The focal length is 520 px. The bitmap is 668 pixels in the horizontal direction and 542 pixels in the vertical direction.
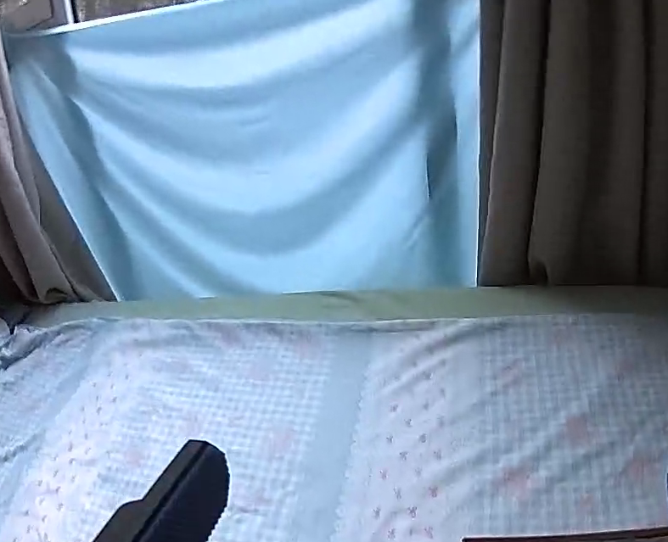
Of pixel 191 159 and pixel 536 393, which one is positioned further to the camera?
pixel 191 159

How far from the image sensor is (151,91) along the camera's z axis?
1142 millimetres

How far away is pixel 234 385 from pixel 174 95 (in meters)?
0.68

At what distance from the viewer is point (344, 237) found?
1237 millimetres

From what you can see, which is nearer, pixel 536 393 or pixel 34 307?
pixel 536 393

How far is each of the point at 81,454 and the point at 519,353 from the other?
77.9 centimetres

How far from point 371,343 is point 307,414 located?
17.4 centimetres

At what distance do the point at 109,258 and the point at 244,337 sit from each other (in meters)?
0.70

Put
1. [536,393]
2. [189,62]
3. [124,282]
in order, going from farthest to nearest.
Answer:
1. [124,282]
2. [189,62]
3. [536,393]

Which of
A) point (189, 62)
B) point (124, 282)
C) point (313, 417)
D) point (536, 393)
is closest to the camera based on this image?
point (536, 393)

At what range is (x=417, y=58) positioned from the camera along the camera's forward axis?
0.98 meters

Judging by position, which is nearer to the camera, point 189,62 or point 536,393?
point 536,393

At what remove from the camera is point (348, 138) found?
1104mm

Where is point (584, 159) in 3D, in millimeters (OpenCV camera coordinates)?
(422, -198, 809)

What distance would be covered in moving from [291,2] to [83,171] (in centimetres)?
72.7

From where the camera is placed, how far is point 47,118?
1.23 m

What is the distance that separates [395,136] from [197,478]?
1.04 m

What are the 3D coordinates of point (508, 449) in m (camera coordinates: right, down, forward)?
(0.233, 0.244, 0.654)

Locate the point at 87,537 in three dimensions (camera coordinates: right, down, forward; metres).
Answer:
(-0.400, 0.389, 0.663)

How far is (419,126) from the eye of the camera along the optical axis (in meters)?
1.06

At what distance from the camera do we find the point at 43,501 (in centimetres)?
73.1

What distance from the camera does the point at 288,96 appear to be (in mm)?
1084

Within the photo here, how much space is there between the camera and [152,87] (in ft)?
3.73
